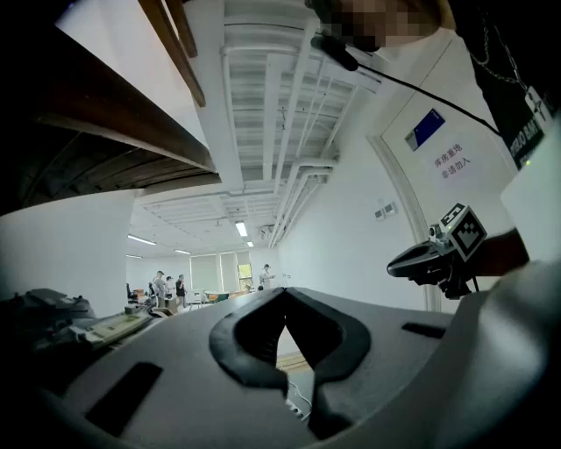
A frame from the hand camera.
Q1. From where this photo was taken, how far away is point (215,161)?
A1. 123.9 cm, roughly.

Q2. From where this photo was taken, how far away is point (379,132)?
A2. 80.2 cm, roughly.

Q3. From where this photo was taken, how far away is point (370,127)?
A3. 87.8 cm, roughly.

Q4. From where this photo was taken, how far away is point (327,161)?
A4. 139.2 cm, roughly.

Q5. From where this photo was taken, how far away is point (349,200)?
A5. 136.0 cm, roughly.

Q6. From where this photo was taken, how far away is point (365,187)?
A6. 110.9 cm, roughly.

